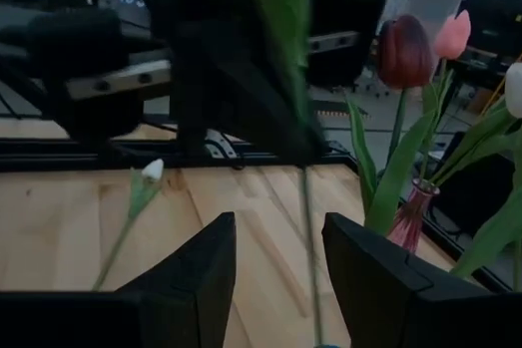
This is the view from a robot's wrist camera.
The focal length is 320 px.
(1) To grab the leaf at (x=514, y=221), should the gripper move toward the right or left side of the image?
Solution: right
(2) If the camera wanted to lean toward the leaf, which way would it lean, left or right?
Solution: right
